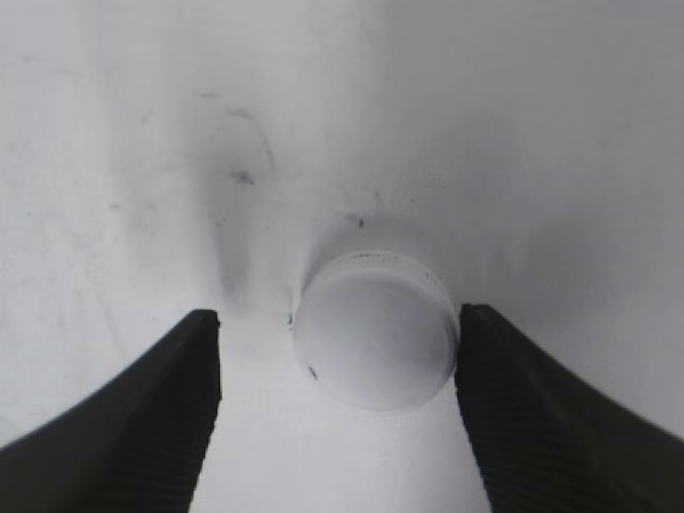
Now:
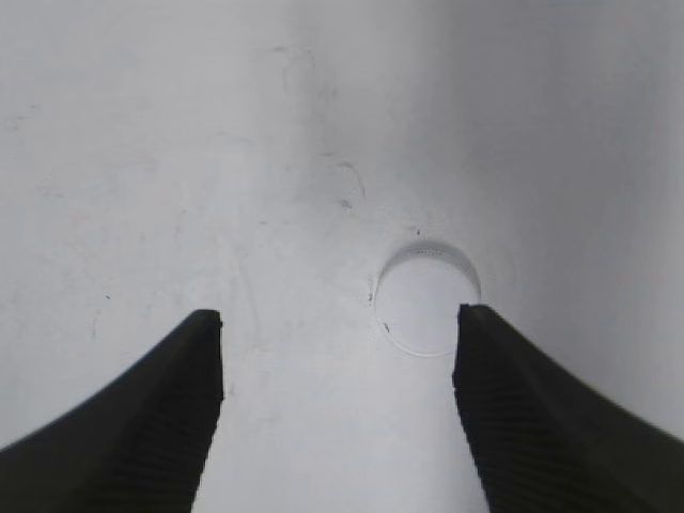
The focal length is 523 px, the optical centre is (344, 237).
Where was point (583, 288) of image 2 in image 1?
[616, 311]
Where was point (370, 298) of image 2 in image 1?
[290, 321]
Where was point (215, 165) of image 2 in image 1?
[25, 110]
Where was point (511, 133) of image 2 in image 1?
[516, 57]
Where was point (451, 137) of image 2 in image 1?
[414, 65]
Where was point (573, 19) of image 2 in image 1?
out of view
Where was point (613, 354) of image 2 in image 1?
[654, 405]
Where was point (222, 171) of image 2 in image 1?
[39, 121]
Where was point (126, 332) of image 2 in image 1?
out of view
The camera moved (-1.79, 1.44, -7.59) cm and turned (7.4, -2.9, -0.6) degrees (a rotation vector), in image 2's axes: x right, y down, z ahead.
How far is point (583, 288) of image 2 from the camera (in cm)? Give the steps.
Match in image 1: (616, 311)
Lens distortion: small
Corrected for the turn = (616, 311) rotated by (-7.4, 2.9, 0.6) degrees = (658, 388)
Parallax in y = 388 − 288 = 100 px
Pixels from centre = 388 − 237 = 151 px
Depth = (focal length × move down − pixels from centre × move ahead) ÷ parallax = (523 × 1.44 − 151 × (-7.59)) ÷ 100 = (753.12 − (-1146.09)) ÷ 100 = 1899.21 ÷ 100 = 19.0 cm
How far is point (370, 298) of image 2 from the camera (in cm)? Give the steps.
Match in image 1: (290, 321)
Lens distortion: small
Corrected for the turn = (290, 321) rotated by (-7.4, 2.9, 0.6) degrees = (314, 391)
Parallax in y = 391 − 298 = 93 px
Pixels from centre = 391 − 237 = 154 px
Depth = (focal length × move down − pixels from centre × move ahead) ÷ parallax = (523 × 1.44 − 154 × (-7.59)) ÷ 93 = (753.12 − (-1168.86)) ÷ 93 = 1921.98 ÷ 93 = 20.7 cm
